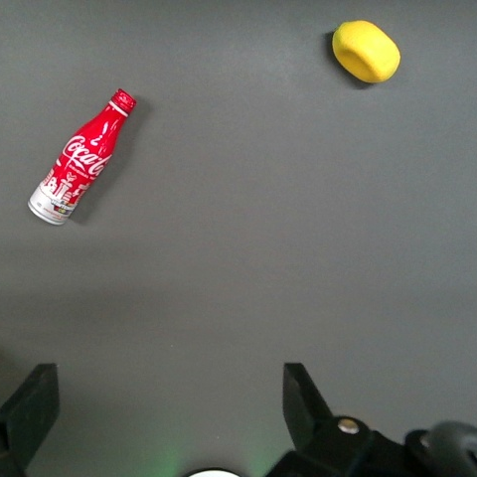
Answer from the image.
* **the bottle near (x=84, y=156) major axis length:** 18.8 cm
